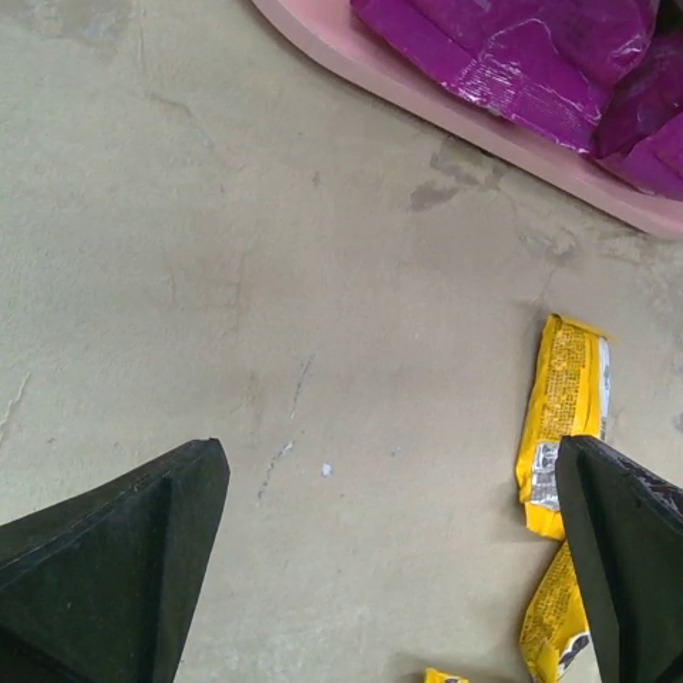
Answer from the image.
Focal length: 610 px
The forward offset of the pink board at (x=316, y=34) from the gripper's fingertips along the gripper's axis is 8.0 inches.
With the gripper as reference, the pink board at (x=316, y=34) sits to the left.
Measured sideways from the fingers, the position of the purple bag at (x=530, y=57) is 2.2 inches right.
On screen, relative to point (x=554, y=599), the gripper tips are higher.
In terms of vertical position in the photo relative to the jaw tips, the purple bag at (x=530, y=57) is further up.
